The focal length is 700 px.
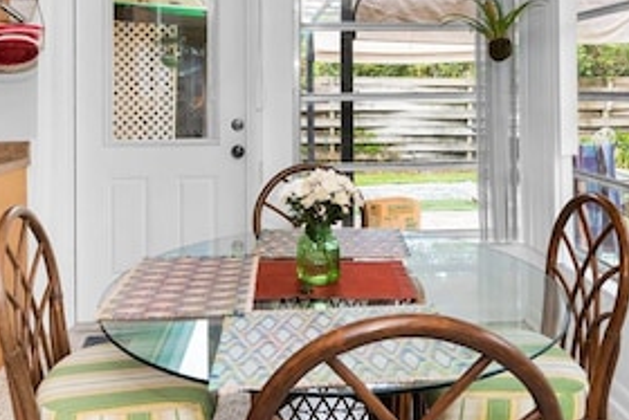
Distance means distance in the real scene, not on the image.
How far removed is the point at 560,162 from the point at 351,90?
1183 mm

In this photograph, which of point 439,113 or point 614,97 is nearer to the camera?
point 614,97

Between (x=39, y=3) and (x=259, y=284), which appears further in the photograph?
(x=39, y=3)

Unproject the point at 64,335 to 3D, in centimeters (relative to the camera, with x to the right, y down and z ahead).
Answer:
(-76, 37, 220)

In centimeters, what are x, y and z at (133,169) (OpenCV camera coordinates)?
(-99, -23, 386)

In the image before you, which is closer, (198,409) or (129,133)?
(198,409)

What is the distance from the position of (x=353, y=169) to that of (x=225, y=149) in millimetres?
718

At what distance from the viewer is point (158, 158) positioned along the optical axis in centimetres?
386

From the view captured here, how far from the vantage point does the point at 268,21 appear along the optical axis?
373 cm

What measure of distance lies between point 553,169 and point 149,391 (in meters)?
2.37

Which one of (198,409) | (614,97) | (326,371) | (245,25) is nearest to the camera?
(326,371)

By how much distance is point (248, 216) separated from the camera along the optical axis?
3.88m

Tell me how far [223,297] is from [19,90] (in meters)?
2.27

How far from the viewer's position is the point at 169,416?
1761 mm

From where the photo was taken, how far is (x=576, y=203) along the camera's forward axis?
7.20 feet

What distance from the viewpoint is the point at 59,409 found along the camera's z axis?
5.76ft

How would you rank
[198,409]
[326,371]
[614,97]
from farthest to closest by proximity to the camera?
[614,97], [198,409], [326,371]

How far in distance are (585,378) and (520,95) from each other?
2240 millimetres

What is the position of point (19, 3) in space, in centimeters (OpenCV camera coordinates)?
(-147, -104, 345)

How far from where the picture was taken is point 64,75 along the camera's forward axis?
147 inches

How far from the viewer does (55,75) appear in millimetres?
3682

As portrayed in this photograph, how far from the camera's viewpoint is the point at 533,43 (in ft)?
11.8

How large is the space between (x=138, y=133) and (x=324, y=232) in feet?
7.11
